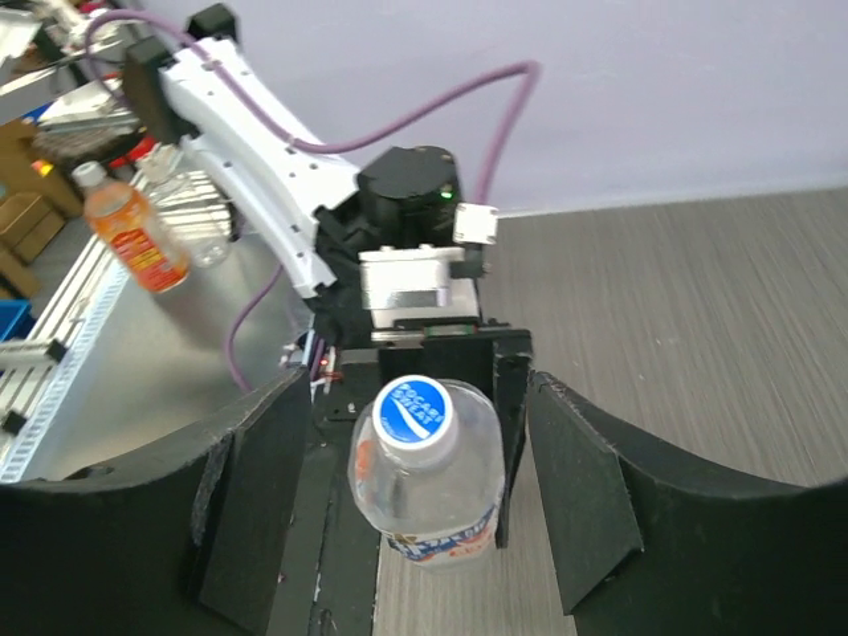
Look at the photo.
Q1. Estimate the orange bottle at (122, 217)'s real width, not how big it looks in the image. Answer in centimeters. Leave out the unit.
A1. 7.6

